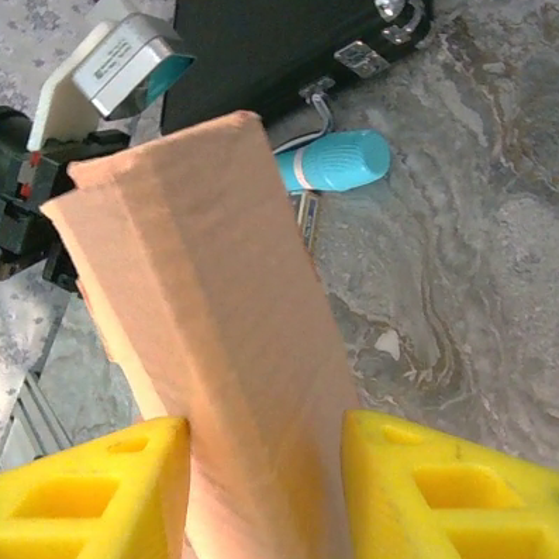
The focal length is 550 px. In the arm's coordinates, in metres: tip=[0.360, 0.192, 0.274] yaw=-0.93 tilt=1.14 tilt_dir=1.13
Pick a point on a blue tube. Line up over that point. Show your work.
Blue tube: pixel (335, 162)
Where the gripper would land: (265, 438)
Gap right in the image: about -0.129 m (as if seen from straight overhead; perspective puts the point's pixel right of the landing spot)
Gap up in the image: about 0.222 m
Image right, in the arm's axes = (cos(yaw), sin(yaw)) = (cos(-0.93), sin(-0.93)) = (0.598, -0.802)
Image up, in the arm's axes = (-sin(yaw), cos(yaw)) = (0.802, 0.598)
Move = gap right * image right + gap up * image up = -0.129 * (0.598, -0.802) + 0.222 * (0.802, 0.598) = (0.101, 0.236) m
Goal = tip + move = (0.360, 0.192) + (0.101, 0.236) = (0.461, 0.428) m
Length of the move = sqrt(0.101^2 + 0.236^2) = 0.257 m
Lined up before the move (within 0.02 m)? 0.257 >= 0.02, so no
